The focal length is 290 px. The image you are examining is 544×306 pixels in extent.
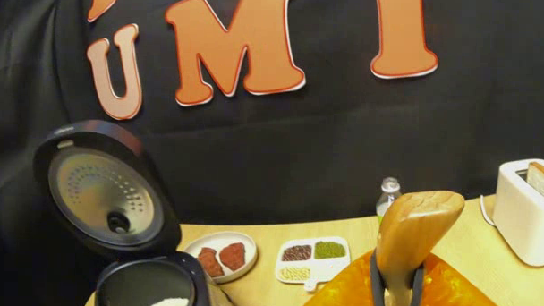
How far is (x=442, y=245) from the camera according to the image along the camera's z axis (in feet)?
1.640

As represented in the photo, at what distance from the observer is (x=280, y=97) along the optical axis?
2.269 feet

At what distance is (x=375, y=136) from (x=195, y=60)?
524 mm

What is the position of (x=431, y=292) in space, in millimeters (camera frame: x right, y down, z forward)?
(55, 66, 89)

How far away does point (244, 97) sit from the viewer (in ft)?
2.356

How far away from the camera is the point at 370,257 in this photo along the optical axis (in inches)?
4.92

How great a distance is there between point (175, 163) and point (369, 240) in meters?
0.607

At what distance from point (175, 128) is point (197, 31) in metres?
0.306

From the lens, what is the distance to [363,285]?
0.105 meters

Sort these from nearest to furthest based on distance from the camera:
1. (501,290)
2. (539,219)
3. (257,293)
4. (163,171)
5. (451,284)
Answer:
(451,284) → (539,219) → (501,290) → (257,293) → (163,171)

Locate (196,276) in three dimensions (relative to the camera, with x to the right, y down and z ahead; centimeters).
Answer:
(-13.1, 20.1, 38.1)

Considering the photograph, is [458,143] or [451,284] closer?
[451,284]

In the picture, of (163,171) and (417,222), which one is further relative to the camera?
(163,171)

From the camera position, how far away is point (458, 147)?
0.609 meters

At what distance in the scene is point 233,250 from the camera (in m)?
0.692

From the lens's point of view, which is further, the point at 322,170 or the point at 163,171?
the point at 163,171

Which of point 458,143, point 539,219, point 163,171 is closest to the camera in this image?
point 539,219

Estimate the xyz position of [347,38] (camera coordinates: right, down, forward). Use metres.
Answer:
(0.159, -0.298, 0.596)

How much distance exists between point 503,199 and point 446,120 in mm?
273

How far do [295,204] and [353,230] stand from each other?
7.36 inches

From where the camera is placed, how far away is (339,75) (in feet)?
2.073

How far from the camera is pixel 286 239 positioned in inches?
28.12

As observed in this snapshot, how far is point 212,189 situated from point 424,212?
0.803 m
